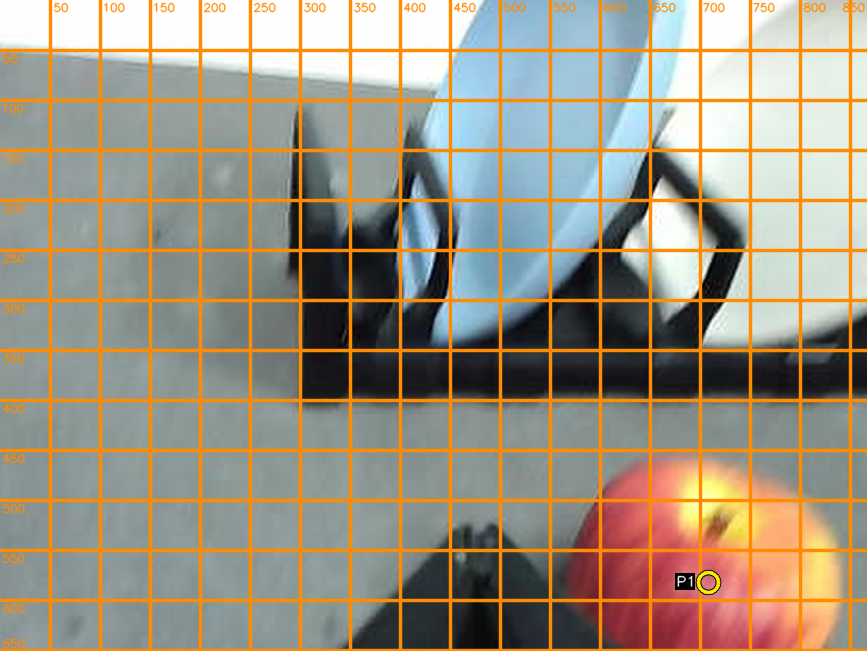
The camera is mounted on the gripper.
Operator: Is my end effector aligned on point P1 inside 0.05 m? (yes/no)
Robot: No
